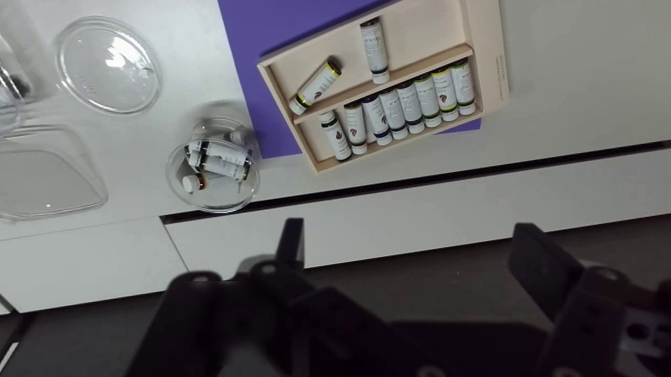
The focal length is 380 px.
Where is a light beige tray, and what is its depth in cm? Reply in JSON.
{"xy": [439, 30], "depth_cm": 47.9}
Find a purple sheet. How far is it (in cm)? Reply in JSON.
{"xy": [266, 24], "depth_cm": 45.8}
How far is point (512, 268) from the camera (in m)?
0.160
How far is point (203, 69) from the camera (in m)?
0.486
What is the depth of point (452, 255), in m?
0.728
